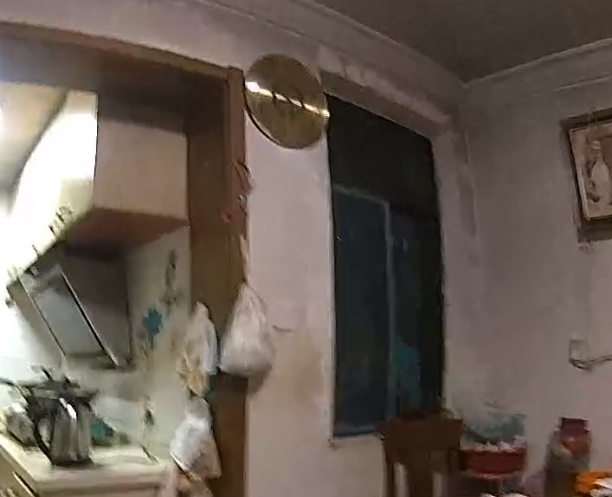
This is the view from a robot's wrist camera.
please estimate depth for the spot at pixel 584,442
1858 mm or so.
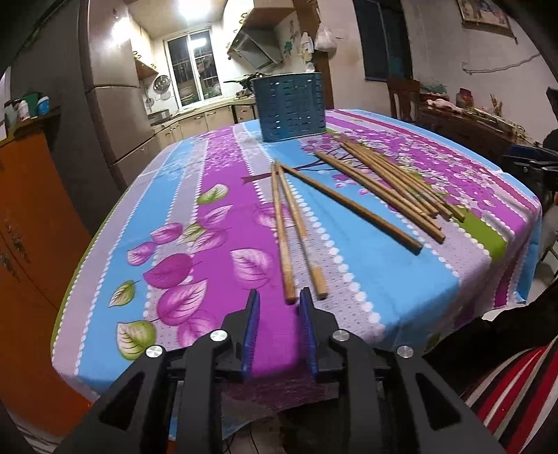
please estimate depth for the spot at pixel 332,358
64 mm or so.
